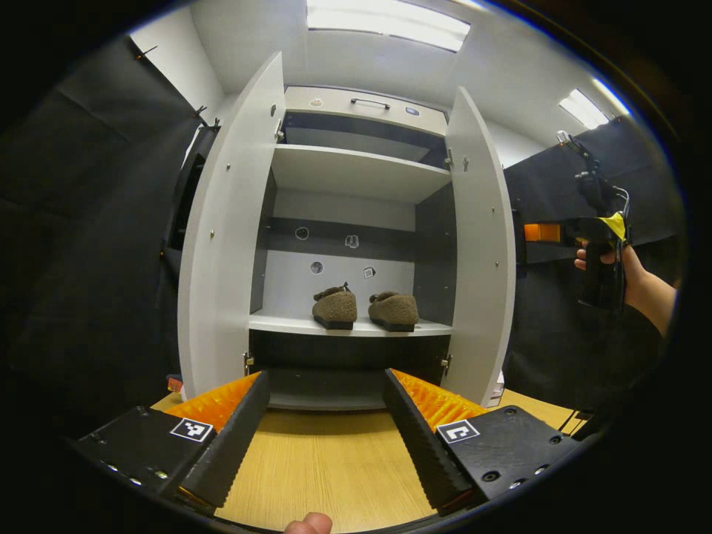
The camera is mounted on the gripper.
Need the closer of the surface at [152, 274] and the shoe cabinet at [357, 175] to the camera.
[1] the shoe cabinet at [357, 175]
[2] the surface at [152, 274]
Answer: 1
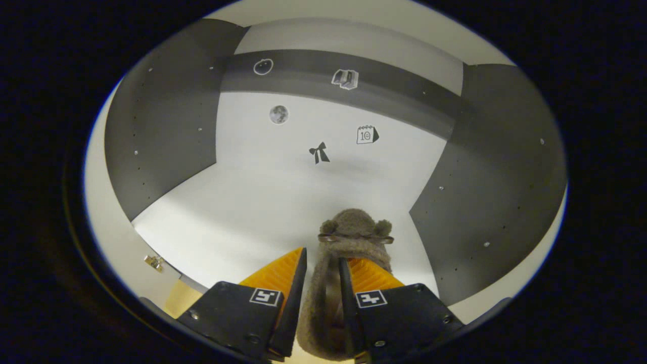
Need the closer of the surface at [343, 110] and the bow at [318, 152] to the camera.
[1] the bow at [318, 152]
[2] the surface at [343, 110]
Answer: 2
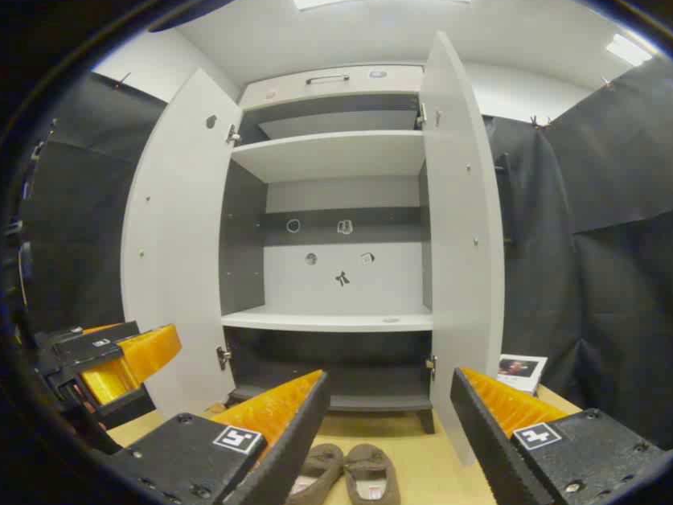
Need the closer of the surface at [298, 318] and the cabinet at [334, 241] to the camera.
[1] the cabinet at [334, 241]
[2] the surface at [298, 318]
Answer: 2
